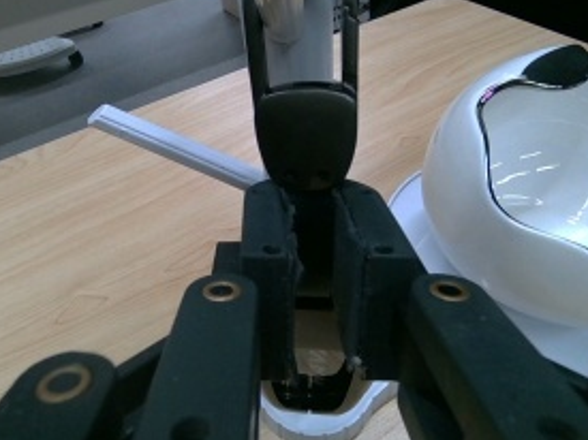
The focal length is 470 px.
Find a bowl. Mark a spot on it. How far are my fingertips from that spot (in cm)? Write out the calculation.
Where the fingertips would meet: pixel (300, 223), depth ≈ 11.4 cm
Bowl: pixel (567, 176), depth ≈ 25.6 cm
Ahead = object depth - fingertip depth = 25.6 - 11.4 = 14.2 cm
Right of the fingertips ≈ 16.1 cm
Down from the fingertips ≈ -1.7 cm
Total distance = √(ahead² + right² + down²) = √(14.2² + 16.1² + (-1.7)²) = 21.5 cm
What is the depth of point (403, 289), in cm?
7.9
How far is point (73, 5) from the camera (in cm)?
127.1
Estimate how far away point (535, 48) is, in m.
0.44
